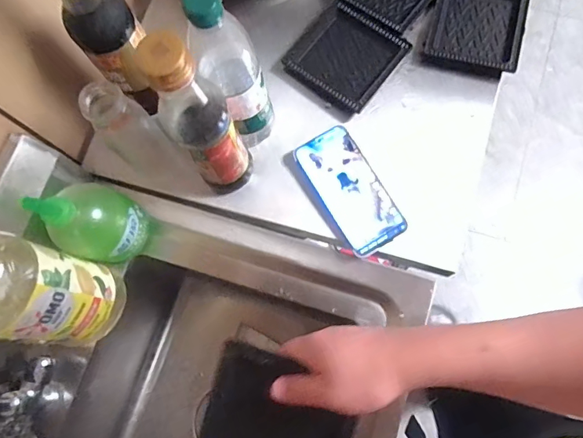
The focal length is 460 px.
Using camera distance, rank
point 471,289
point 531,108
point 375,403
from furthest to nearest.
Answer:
1. point 531,108
2. point 471,289
3. point 375,403

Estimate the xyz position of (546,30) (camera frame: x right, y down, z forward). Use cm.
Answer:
(97.6, -72.0, 171.6)

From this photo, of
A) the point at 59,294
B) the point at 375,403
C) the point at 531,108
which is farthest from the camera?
the point at 531,108

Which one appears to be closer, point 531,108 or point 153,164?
point 153,164

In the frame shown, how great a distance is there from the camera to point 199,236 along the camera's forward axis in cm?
64.4

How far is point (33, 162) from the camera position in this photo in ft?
1.926

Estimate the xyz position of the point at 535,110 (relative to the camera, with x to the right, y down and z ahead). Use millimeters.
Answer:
(888, -394, 1619)

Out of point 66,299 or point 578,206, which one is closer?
point 66,299

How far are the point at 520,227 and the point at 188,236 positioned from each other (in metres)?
1.279

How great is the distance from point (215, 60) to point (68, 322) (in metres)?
0.336

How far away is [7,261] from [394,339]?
36.2cm

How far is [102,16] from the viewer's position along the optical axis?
516 mm

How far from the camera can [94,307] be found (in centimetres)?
56.2

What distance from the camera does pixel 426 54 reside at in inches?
24.94

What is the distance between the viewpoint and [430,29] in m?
0.646

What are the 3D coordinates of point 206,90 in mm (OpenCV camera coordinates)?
(-81, -122, 452)

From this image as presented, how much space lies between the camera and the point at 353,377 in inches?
13.84

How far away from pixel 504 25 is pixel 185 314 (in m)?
0.701

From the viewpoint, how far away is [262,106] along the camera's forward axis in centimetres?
56.6

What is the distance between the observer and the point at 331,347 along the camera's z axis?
37.1 centimetres

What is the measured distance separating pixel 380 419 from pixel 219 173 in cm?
35.7

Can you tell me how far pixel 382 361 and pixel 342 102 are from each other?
38.8 cm

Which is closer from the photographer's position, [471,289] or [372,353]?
[372,353]
